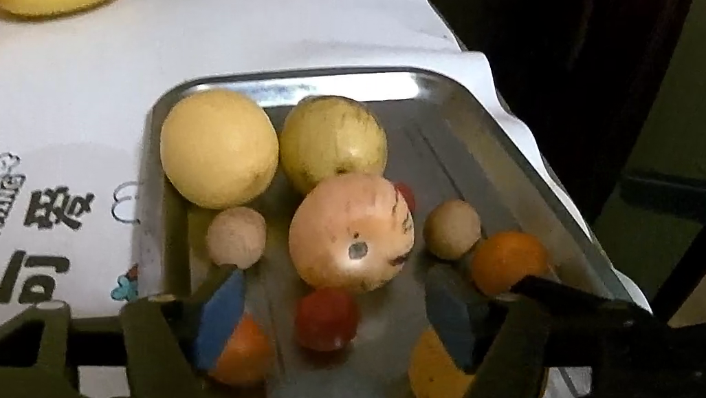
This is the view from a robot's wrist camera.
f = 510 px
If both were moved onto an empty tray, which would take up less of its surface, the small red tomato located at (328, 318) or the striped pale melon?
the small red tomato
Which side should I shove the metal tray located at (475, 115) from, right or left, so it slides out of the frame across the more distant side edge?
right
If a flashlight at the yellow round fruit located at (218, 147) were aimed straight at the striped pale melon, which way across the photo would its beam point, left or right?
right
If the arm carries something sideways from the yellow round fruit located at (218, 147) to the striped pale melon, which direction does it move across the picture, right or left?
right
